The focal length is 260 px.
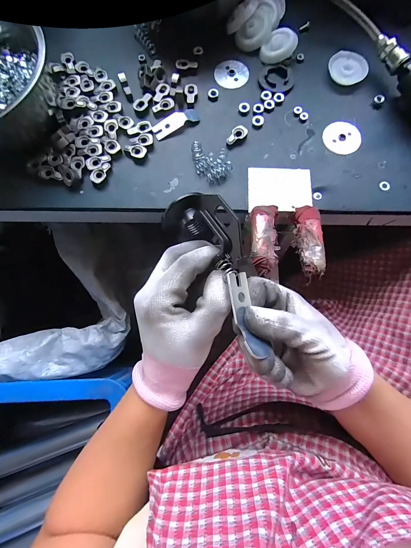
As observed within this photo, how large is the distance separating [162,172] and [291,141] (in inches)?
6.57

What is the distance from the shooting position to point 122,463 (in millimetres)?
237

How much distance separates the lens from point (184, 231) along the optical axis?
216 millimetres

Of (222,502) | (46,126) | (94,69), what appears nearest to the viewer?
(222,502)

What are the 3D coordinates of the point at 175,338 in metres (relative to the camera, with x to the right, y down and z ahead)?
(-0.023, 0.049, 0.196)

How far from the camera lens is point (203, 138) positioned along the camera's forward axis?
1.064 feet

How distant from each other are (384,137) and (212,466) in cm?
42.0

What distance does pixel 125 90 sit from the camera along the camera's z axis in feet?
1.083

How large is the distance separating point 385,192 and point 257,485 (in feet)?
1.085

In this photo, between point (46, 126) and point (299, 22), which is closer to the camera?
point (46, 126)

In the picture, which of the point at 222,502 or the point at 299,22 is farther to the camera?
the point at 299,22

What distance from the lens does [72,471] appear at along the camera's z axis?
0.257 m

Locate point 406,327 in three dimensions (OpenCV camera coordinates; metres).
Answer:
(0.268, 0.071, 0.343)

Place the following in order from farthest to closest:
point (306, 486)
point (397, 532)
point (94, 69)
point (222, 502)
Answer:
point (94, 69) → point (306, 486) → point (222, 502) → point (397, 532)

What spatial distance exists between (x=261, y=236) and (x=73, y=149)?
24.8 cm

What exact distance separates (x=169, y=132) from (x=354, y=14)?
0.929 feet

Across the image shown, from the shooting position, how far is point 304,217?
270mm

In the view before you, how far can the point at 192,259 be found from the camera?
0.192 meters

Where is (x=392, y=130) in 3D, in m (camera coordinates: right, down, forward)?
(0.242, -0.185, 0.332)

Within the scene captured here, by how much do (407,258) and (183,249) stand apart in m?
0.361

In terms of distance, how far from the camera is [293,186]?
0.303m

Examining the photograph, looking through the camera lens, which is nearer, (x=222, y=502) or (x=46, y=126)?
(x=222, y=502)

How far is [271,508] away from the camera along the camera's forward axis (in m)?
0.177
